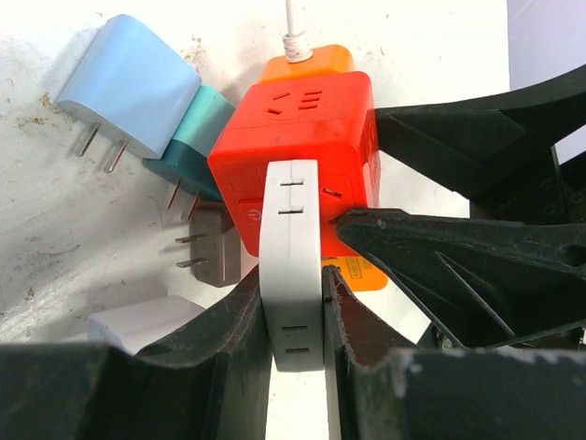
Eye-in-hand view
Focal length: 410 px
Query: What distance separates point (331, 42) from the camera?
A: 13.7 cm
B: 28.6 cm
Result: B: 28.6 cm
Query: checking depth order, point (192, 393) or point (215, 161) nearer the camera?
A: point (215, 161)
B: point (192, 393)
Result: B: point (192, 393)
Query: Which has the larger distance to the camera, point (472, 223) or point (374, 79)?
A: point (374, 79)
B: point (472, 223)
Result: A: point (374, 79)
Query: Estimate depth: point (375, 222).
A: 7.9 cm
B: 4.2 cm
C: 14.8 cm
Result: C: 14.8 cm
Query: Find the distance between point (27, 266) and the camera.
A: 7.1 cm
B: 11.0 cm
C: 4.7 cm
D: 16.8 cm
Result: D: 16.8 cm
